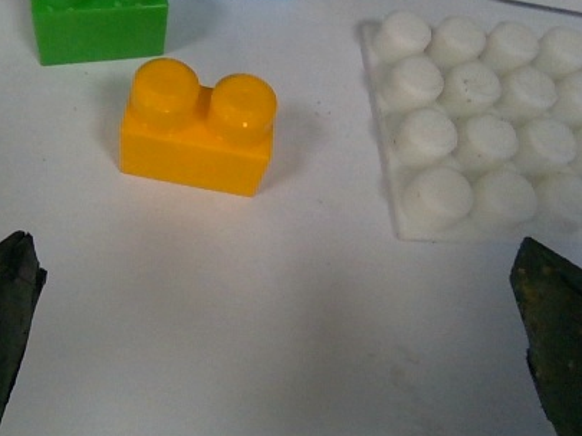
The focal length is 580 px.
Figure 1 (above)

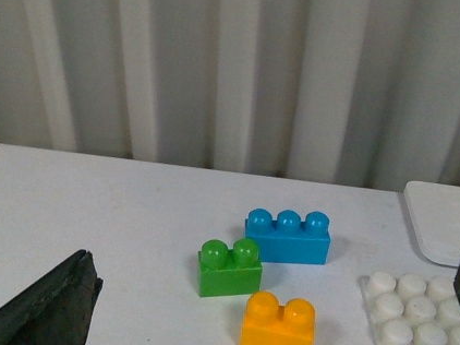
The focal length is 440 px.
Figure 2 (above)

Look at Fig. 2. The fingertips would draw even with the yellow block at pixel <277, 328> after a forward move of 19 centimetres.
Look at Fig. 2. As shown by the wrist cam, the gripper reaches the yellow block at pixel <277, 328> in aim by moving down.
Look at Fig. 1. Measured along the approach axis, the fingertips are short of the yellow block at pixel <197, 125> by 13 centimetres.
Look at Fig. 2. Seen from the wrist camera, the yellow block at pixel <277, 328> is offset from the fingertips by 3 centimetres right.
